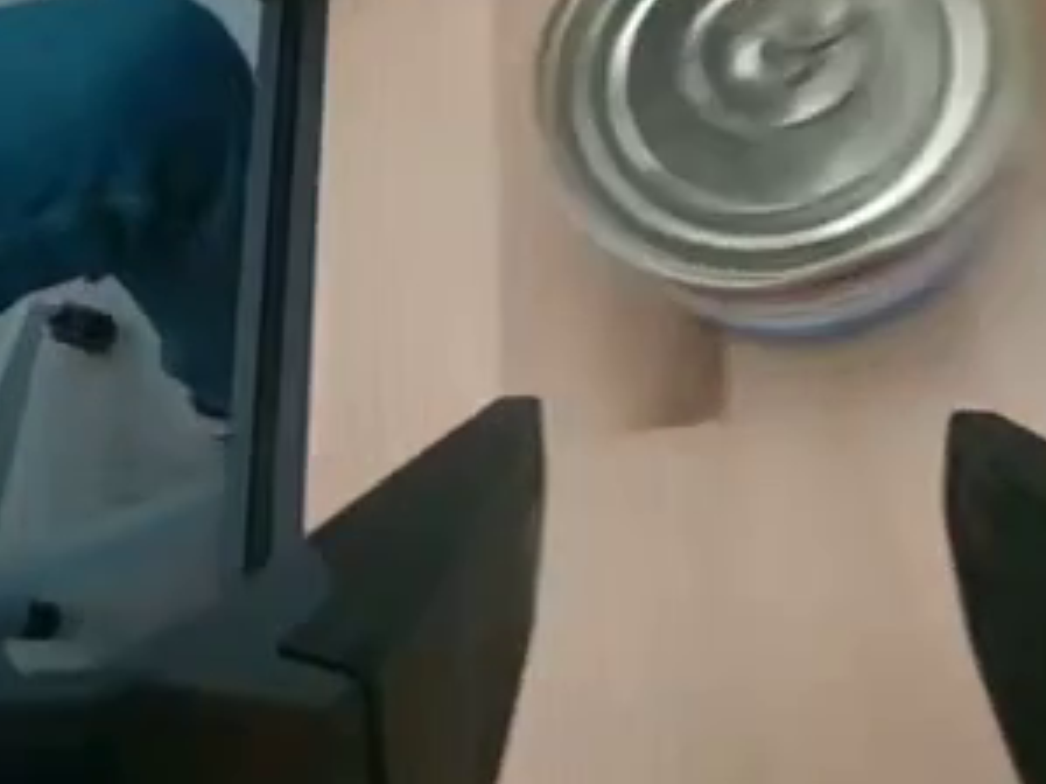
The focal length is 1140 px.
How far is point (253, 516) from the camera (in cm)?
23.7
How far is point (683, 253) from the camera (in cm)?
19.1
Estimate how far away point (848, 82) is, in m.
0.196
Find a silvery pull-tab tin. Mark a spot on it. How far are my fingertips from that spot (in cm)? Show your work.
Where the fingertips would meet: pixel (760, 443), depth ≈ 10.9 cm
Silvery pull-tab tin: pixel (778, 68), depth ≈ 19.9 cm
Ahead = object depth - fingertip depth = 19.9 - 10.9 = 9.0 cm
Right of the fingertips ≈ 1.2 cm
Down from the fingertips ≈ -5.0 cm
Total distance = √(ahead² + right² + down²) = √(9.0² + 1.2² + (-5.0)²) = 10.4 cm
